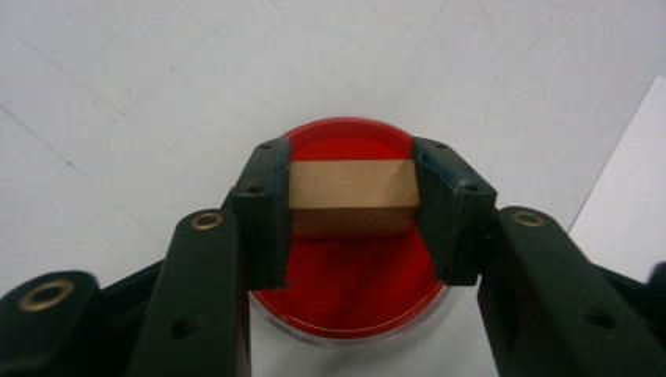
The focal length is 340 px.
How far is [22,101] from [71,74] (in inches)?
0.95

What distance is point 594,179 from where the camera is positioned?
128mm

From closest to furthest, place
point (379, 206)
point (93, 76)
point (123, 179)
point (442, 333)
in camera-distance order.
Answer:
point (379, 206)
point (442, 333)
point (123, 179)
point (93, 76)

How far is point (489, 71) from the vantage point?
0.489 feet

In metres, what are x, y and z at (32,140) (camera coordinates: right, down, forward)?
(-0.134, -0.021, 0.150)

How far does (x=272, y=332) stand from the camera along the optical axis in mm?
115

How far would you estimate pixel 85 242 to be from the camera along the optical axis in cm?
13.0

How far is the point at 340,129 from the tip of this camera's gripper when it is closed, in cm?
2.6

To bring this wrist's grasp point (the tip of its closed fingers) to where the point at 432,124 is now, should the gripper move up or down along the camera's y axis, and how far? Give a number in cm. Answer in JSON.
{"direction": "up", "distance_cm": 2.2}

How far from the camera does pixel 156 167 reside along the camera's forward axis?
5.56 inches

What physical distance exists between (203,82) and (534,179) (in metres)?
0.147

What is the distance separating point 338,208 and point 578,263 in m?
0.048

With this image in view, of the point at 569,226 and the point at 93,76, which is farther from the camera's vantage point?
the point at 93,76

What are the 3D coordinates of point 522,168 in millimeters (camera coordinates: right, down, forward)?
(73, -8, 131)

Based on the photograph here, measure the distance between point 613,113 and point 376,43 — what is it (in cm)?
10.3

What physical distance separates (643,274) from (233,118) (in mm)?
163

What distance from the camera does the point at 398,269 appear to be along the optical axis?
106 millimetres

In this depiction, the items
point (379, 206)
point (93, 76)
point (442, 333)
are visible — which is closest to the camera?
point (379, 206)

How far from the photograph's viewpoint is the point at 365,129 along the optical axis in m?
0.126

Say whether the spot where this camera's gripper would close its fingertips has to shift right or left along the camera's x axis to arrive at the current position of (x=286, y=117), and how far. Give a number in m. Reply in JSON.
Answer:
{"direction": "left", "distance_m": 0.025}

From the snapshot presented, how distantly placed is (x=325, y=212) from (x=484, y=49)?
0.395 ft

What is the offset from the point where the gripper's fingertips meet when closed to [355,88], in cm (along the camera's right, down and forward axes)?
(0.5, -3.9, 4.2)

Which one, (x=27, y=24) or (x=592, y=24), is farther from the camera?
(x=27, y=24)

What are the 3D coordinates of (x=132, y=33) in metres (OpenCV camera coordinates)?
(-0.101, -0.078, 0.171)

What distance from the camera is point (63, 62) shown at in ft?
0.547

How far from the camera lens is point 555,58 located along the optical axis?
0.491 ft

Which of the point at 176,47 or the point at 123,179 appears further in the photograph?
the point at 176,47
